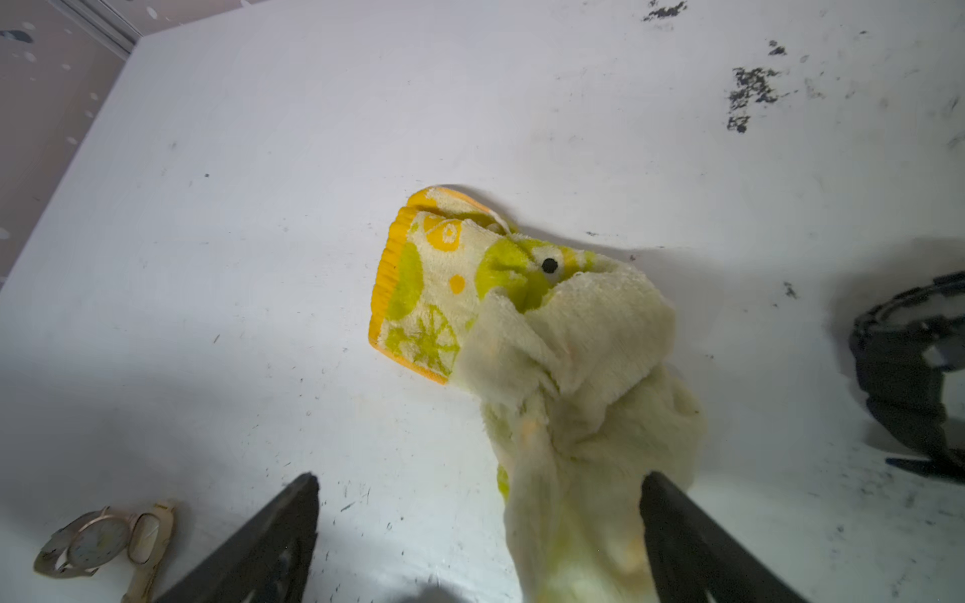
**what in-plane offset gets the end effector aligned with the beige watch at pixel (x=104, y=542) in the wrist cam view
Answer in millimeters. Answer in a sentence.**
That's 282 mm left and 177 mm down.

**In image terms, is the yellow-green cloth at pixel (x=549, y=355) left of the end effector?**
no

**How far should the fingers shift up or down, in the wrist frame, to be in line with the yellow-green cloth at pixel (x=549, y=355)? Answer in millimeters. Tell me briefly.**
Looks like 5 mm up.

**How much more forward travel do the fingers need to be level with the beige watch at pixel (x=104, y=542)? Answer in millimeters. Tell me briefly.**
84 mm.

